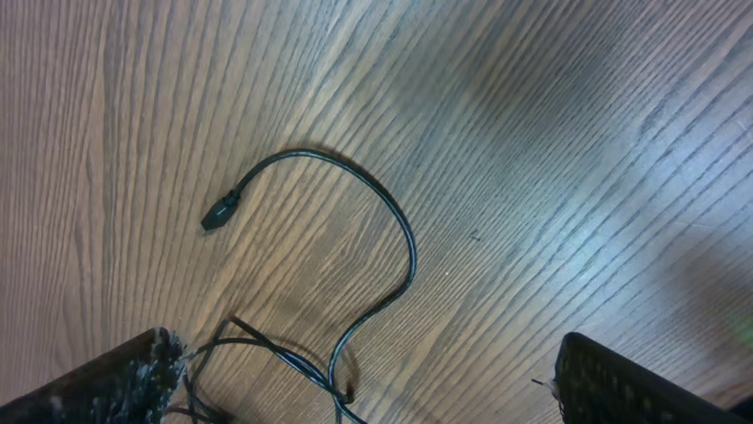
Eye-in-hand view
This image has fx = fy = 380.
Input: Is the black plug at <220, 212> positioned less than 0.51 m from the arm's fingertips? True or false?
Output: True
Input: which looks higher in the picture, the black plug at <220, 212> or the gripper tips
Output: The black plug at <220, 212>
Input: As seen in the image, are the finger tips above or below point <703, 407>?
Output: Above
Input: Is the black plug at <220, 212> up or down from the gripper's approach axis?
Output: Down
